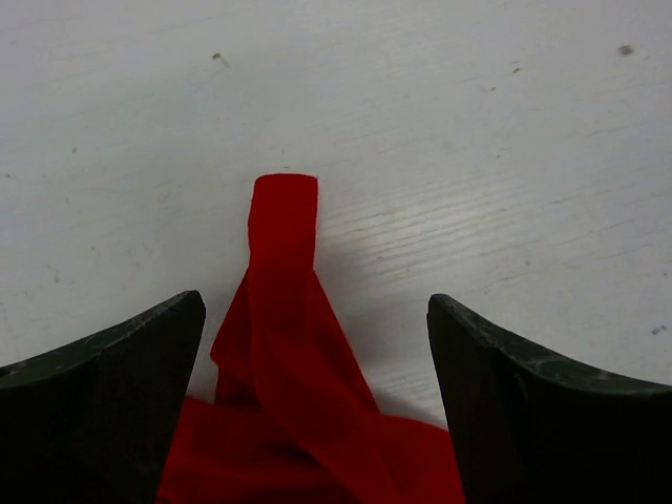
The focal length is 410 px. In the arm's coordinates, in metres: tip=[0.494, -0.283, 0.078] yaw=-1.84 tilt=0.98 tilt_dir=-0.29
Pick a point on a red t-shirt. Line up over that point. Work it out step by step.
Red t-shirt: pixel (284, 347)
Spot straight below the gripper: (315, 301)
Offset right in the image ≈ -0.012 m
Offset up in the image ≈ -0.019 m
Image right, in the arm's axes = (cos(yaw), sin(yaw)) = (cos(-1.84), sin(-1.84)) = (-0.266, -0.964)
Image up, in the arm's axes = (-sin(yaw), cos(yaw)) = (0.964, -0.266)
Move = offset right × image right + offset up × image up = -0.012 × (-0.266, -0.964) + (-0.019) × (0.964, -0.266) = (-0.015, 0.017) m
Goal = tip + move = (0.494, -0.283) + (-0.015, 0.017) = (0.479, -0.266) m
Distance to move = √((-0.015)² + 0.017²) = 0.023 m
Lined up to begin with (within 0.02 m)? 0.023 ≥ 0.02, so no
